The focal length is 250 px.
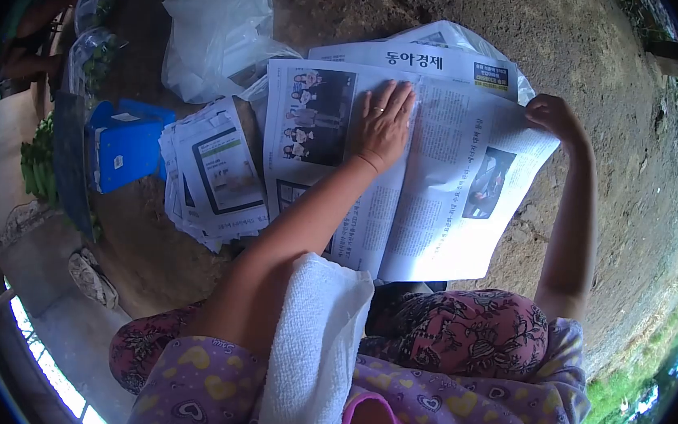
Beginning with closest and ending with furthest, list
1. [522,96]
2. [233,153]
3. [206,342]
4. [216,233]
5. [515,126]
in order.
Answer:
[206,342]
[515,126]
[522,96]
[233,153]
[216,233]

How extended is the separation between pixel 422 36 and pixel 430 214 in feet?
1.041

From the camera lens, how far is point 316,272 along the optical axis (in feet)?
0.784

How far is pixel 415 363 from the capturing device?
0.217m

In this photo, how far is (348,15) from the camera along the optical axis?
36.5 centimetres

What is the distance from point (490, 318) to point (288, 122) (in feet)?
1.397

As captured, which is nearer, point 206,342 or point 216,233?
point 206,342

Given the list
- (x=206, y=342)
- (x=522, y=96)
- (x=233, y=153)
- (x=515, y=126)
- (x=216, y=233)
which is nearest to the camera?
(x=206, y=342)

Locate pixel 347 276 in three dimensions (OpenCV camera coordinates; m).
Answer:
(0.010, 0.080, 0.303)

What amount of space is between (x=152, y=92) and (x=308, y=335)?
2.411ft

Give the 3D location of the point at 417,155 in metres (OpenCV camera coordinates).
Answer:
(0.133, -0.095, 0.397)

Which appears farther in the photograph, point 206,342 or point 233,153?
point 233,153

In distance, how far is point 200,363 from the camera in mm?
138

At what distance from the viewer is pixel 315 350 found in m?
0.166

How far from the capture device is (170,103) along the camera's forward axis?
0.483m

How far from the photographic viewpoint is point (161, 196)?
57.1 cm

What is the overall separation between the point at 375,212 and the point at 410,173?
9.3cm

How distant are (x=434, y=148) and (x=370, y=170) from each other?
0.387ft

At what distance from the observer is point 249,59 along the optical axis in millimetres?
380

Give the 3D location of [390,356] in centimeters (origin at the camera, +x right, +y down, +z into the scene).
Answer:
(6.3, 17.9, 26.5)

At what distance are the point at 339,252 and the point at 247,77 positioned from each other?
15.14 inches

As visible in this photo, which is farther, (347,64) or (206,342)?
(347,64)

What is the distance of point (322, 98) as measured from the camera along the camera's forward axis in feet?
1.305
